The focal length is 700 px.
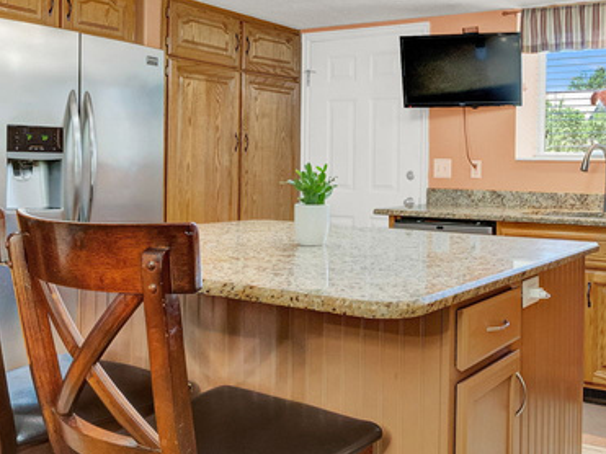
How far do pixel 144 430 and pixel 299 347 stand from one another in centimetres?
54

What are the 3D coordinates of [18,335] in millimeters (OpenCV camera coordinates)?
(-1250, 474, 3578)

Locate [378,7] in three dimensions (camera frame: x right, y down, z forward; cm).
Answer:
(51, -143, 442)

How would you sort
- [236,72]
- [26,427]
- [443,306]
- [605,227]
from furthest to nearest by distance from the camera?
1. [236,72]
2. [605,227]
3. [26,427]
4. [443,306]

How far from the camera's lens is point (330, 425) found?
1.55m

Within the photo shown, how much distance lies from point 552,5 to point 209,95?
7.34 feet

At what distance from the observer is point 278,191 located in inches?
203

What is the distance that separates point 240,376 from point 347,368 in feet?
1.10

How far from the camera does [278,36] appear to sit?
5056mm

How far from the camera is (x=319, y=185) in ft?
6.90

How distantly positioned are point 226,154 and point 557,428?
309 centimetres

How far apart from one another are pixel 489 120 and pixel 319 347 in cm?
315

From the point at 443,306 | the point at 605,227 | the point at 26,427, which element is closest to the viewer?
the point at 443,306

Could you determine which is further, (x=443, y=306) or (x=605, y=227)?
(x=605, y=227)

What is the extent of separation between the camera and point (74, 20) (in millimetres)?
3888

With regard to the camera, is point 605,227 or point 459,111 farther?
point 459,111

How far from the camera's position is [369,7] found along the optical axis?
443 centimetres

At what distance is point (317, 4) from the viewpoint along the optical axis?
4.39m

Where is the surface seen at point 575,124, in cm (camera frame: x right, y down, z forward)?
(172, -64, 411)

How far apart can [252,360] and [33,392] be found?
50 centimetres

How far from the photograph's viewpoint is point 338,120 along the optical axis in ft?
16.8

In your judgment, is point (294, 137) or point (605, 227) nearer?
point (605, 227)

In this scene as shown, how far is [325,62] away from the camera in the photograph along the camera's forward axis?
16.9ft
